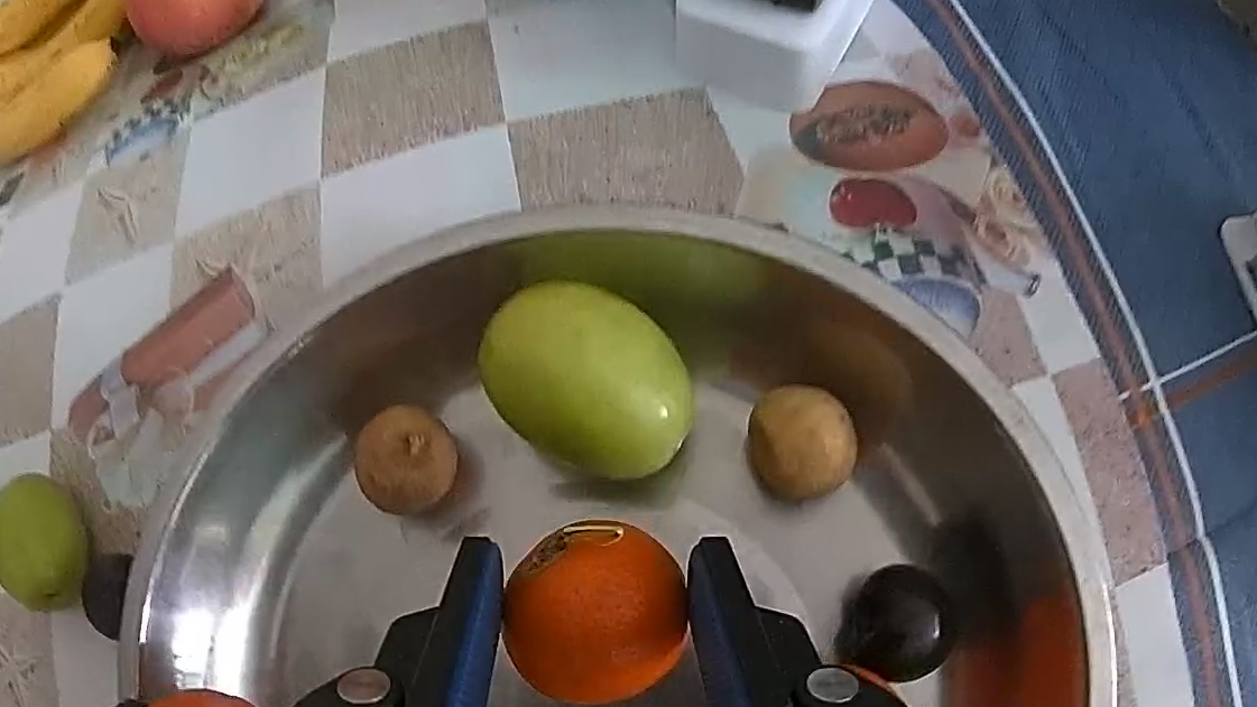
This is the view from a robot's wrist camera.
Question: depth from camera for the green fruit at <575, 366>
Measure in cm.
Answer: 14.1 centimetres

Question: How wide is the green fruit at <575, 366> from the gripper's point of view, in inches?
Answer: 1.9 inches

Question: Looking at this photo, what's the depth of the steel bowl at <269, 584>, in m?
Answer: 0.166 metres

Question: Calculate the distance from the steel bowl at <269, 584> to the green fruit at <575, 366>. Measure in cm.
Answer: 10.4 centimetres

